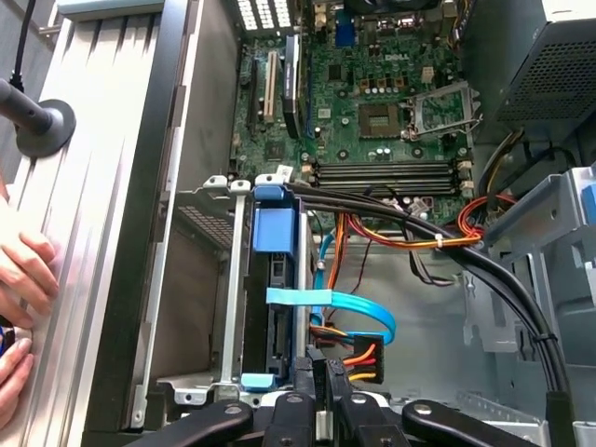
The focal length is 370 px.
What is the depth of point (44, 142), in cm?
45.1
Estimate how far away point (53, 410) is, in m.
0.358
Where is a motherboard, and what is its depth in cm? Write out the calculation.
Position in the image: (379, 106)
Opposite edges: (237, 95), (468, 129)
Size in the image = sqrt((468 - 237)^2 + (129 - 95)^2) = 233 px
True size ≈ 25.1 cm
Distance from the camera = focal length * true size / size in the image = 370 * 25.1 / 233 = 39.9 cm
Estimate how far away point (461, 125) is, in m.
0.351
